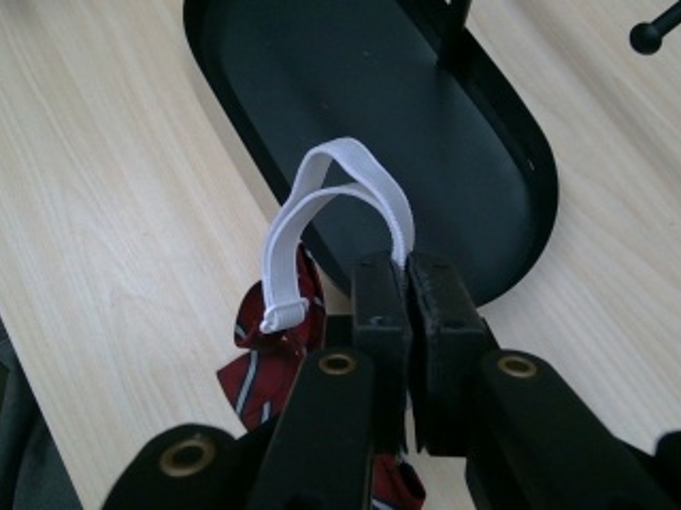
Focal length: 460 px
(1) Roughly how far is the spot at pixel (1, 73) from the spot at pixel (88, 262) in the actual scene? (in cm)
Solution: 15.9 cm
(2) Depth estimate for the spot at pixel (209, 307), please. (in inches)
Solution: 11.3 in
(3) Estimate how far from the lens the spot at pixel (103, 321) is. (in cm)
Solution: 28.8 cm
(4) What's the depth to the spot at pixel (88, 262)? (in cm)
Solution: 29.7 cm
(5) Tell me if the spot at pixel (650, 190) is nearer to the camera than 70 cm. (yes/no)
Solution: yes
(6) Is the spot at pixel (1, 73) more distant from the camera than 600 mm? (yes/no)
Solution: no
